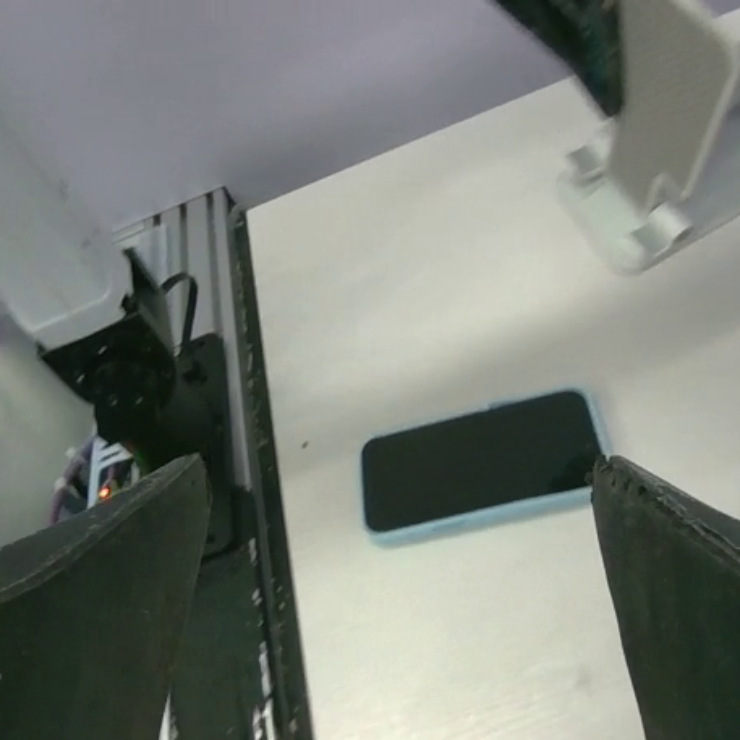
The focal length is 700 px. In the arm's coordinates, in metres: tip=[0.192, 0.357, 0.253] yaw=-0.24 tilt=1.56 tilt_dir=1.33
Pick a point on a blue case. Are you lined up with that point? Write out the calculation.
Blue case: pixel (540, 506)
Spot straight below the gripper: (546, 730)
Error right in the picture ≈ 0.012 m
Error up in the picture ≈ 0.113 m
Picture right, in the arm's axes = (cos(yaw), sin(yaw)) = (cos(-0.24), sin(-0.24)) = (0.971, -0.238)
Picture up, in the arm's axes = (-sin(yaw), cos(yaw)) = (0.238, 0.971)
Move = error right × picture right + error up × picture up = 0.012 × (0.971, -0.238) + 0.113 × (0.238, 0.971) = (0.039, 0.107) m
Target = tip + move = (0.192, 0.357) + (0.039, 0.107) = (0.231, 0.464) m
Distance to move = √(0.039² + 0.107²) = 0.114 m
Lined up (within 0.02 m)? 0.114 ≥ 0.02, so no
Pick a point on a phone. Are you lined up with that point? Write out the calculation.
Phone: pixel (473, 470)
Spot straight below the gripper: (546, 730)
Error right in the picture ≈ -0.023 m
Error up in the picture ≈ 0.142 m
Picture right, in the arm's axes = (cos(yaw), sin(yaw)) = (cos(-0.24), sin(-0.24)) = (0.971, -0.238)
Picture up, in the arm's axes = (-sin(yaw), cos(yaw)) = (0.238, 0.971)
Move = error right × picture right + error up × picture up = -0.023 × (0.971, -0.238) + 0.142 × (0.238, 0.971) = (0.011, 0.143) m
Target = tip + move = (0.192, 0.357) + (0.011, 0.143) = (0.203, 0.500) m
Distance to move = √(0.011² + 0.143²) = 0.143 m
Lined up (within 0.02 m)? 0.143 ≥ 0.02, so no
